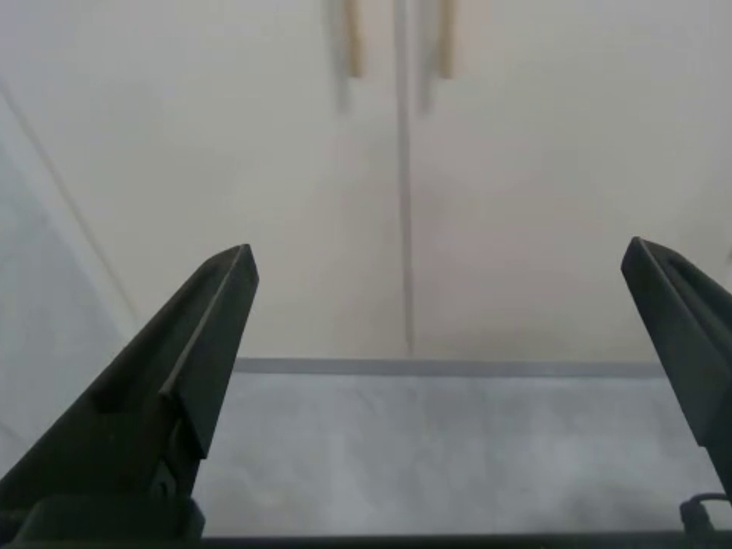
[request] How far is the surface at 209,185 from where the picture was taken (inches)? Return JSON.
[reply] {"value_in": 21.5}
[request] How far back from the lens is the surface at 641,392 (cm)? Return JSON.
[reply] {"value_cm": 76.5}
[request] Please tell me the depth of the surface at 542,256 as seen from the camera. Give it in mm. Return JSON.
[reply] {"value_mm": 585}
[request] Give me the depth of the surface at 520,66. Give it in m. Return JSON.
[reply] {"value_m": 0.437}
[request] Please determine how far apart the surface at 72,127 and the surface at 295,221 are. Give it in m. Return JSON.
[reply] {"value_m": 0.232}
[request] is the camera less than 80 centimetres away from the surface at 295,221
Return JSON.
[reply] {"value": true}
